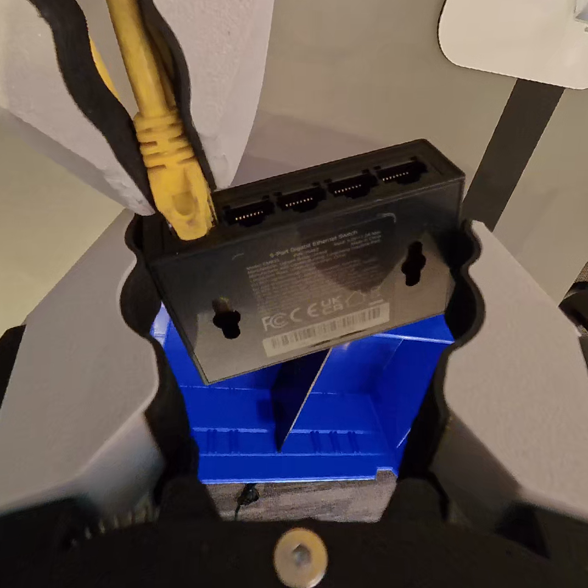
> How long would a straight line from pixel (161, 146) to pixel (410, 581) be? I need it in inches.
Close to 3 in.
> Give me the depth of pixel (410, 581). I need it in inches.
Estimated at 2 in.
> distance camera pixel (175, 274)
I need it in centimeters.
I'd say 11 cm.
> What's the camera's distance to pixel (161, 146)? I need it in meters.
Pixel (161, 146) sits about 0.09 m away.
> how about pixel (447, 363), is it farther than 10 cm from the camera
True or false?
false
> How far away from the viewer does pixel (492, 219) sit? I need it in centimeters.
Maybe 43 cm.
